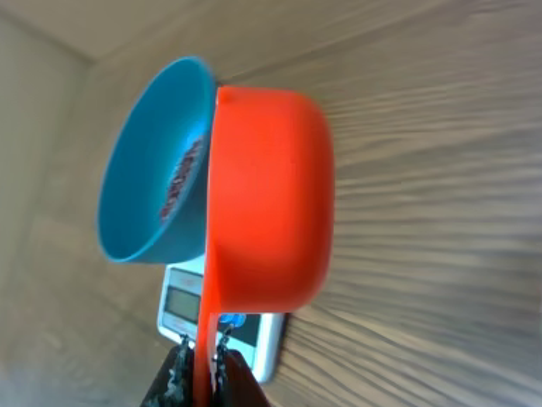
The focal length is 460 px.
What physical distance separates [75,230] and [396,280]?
0.604 metres

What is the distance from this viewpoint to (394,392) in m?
0.256

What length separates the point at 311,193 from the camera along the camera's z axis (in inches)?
4.09

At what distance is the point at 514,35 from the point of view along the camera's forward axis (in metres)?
0.279

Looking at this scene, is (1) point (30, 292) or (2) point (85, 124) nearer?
(1) point (30, 292)

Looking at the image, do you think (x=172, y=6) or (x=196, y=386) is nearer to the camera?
(x=196, y=386)

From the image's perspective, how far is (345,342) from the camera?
28.9 centimetres

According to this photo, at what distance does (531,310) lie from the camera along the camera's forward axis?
22.5 cm

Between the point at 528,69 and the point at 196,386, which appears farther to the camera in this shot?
the point at 528,69

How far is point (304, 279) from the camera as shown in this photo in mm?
106

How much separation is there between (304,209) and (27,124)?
104.3 cm

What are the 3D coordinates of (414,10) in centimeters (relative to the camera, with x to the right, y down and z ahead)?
(10.2, -13.9, 34.3)

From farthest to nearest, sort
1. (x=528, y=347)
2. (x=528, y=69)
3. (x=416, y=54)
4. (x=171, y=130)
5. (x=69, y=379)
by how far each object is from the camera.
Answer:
(x=69, y=379) → (x=171, y=130) → (x=416, y=54) → (x=528, y=69) → (x=528, y=347)

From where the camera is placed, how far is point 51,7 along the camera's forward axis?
819 millimetres

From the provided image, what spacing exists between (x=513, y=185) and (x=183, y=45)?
1.704ft

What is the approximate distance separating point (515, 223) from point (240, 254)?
0.192 metres

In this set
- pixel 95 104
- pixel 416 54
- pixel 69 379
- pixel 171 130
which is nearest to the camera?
pixel 416 54

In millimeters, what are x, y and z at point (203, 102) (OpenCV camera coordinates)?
(-60, -89, 396)

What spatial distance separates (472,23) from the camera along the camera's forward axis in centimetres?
30.3

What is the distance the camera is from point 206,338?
0.087 meters

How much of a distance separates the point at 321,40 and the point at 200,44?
249 millimetres

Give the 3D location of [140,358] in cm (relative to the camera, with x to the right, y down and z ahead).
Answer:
(-13.5, 15.9, 45.5)

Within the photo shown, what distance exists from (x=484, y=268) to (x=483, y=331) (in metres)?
0.032
